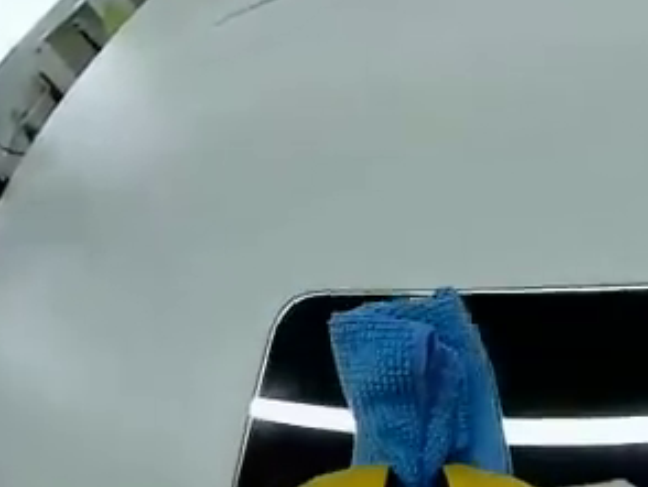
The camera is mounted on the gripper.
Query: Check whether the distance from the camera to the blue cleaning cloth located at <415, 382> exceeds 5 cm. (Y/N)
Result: Y
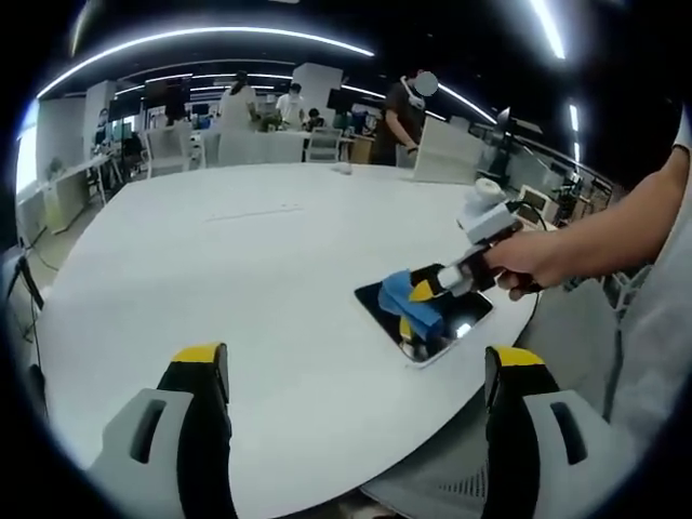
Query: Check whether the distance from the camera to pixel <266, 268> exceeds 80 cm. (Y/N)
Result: N
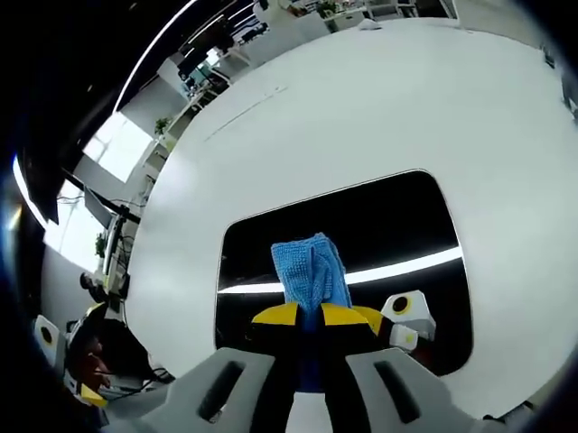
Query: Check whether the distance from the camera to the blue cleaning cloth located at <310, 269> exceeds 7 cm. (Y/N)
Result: Y
